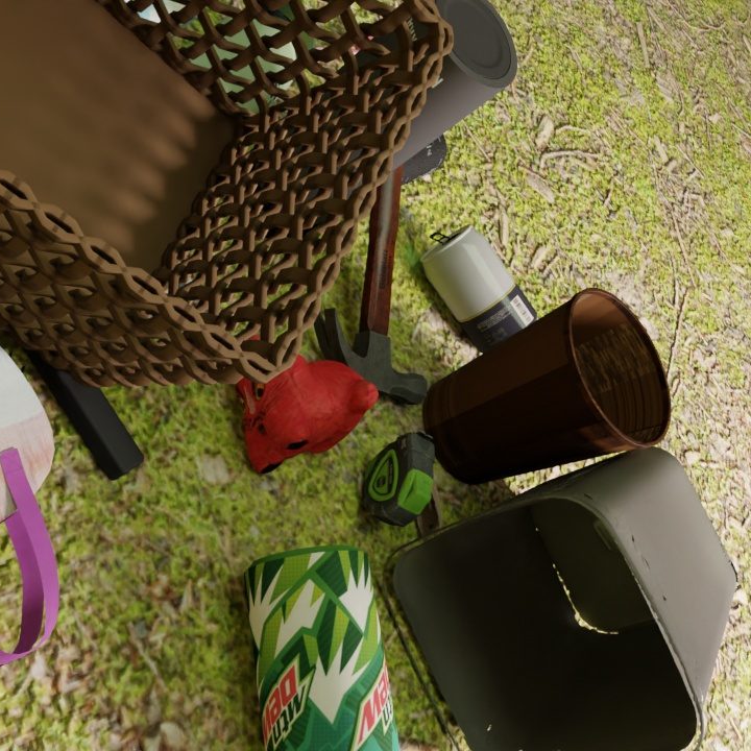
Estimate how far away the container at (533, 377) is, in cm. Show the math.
Edges: (422, 419), (664, 366)
Actual span ≈ 20.7 cm
Span in the image = √((664 - 422)² + (419 - 366)²) = 248 px
Focal length ≈ 960 px
Depth = focal length · actual span / span in the image = 960 · 20.7 / 248 = 80.1 cm
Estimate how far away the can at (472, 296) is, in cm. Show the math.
Edges: (438, 231), (510, 337)
Actual span ≈ 12.0 cm
Span in the image = √((510 - 438)² + (337 - 231)²) = 128 px
Depth = focal length · actual span / span in the image = 960 · 12.0 / 128 = 90.0 cm
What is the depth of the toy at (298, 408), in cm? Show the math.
Edges: (243, 437), (377, 388)
Actual span ≈ 10.5 cm
Span in the image = √((377 - 243)² + (437 - 388)²) = 143 px
Depth = focal length · actual span / span in the image = 960 · 10.5 / 143 = 70.5 cm
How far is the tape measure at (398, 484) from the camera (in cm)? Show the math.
Edges: (402, 434), (402, 526)
Actual span ≈ 7.1 cm
Span in the image = 526 - 434 = 92 px
Depth = focal length · actual span / span in the image = 960 · 7.1 / 92 = 74.1 cm
